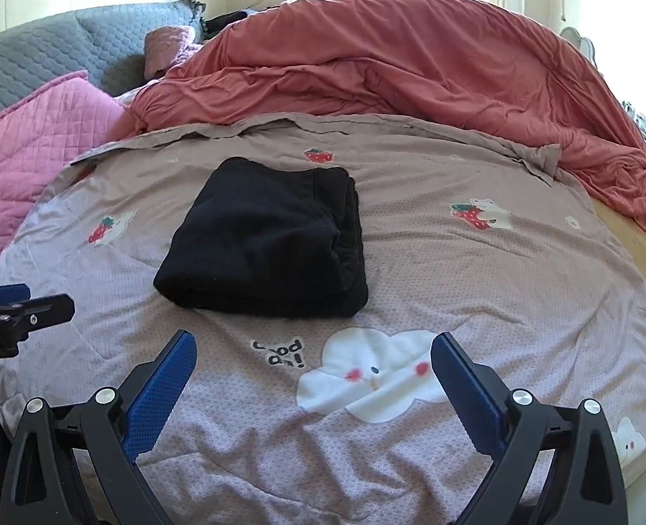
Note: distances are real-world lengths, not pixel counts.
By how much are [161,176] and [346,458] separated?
0.526m

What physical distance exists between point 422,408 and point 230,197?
0.931 feet

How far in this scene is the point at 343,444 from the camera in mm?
178

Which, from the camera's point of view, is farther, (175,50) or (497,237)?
(175,50)

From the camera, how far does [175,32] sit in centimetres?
82.2

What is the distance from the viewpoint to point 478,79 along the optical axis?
22.29 inches

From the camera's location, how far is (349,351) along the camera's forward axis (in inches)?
9.50

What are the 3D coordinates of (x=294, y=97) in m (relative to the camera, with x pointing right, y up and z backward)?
(-0.067, 0.405, -0.630)

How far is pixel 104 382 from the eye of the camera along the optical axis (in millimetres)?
198

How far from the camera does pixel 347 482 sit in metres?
0.157

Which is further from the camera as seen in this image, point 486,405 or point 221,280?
point 221,280

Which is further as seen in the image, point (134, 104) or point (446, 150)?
point (134, 104)

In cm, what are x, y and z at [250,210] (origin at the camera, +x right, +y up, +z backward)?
(-7.5, 5.4, -29.0)

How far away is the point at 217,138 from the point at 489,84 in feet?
2.315

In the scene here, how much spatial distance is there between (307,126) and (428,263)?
43.7cm

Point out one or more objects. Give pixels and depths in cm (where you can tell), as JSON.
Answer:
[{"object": "rumpled coral duvet", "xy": [412, 65], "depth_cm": 57.4}, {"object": "grey quilted headboard", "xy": [32, 56]}, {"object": "pink quilted pillow", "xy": [27, 151]}]

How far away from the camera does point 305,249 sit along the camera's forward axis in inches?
9.76

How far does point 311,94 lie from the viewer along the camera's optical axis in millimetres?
631
